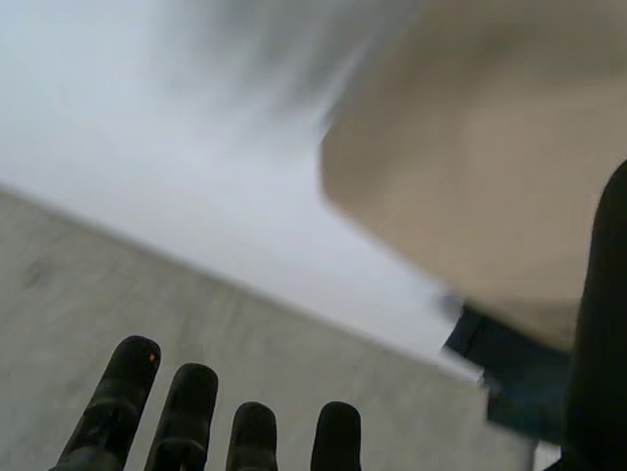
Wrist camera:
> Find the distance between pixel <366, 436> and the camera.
approx. 28.5 in
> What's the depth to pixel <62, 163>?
approx. 18.2 in
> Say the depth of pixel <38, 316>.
approx. 22.3 in
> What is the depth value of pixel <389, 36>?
approx. 9.0 in
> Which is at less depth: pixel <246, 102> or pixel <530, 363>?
pixel <246, 102>
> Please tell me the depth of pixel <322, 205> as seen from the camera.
approx. 15.4 in
